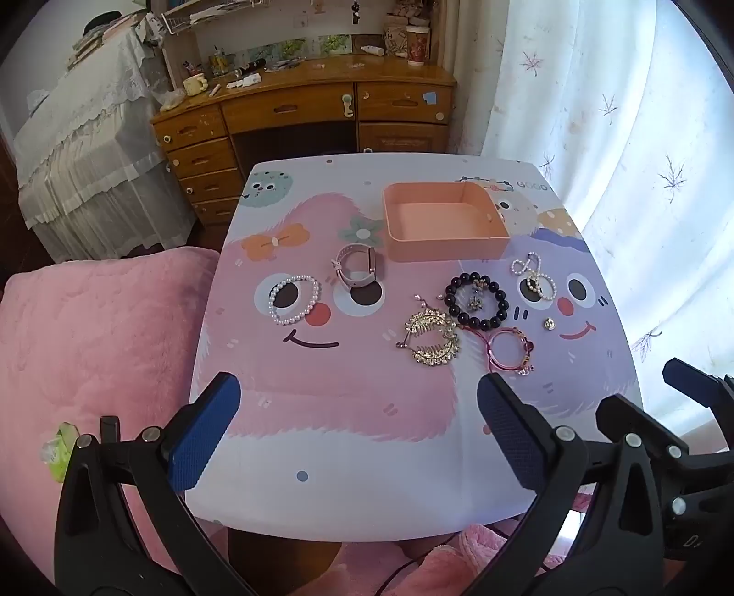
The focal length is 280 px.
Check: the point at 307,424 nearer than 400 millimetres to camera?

Yes

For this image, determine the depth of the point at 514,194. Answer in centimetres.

49.0

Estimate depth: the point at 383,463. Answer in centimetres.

26.2

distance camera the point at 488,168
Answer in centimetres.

53.6

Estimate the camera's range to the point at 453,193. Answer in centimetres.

44.8

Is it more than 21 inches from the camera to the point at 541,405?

No

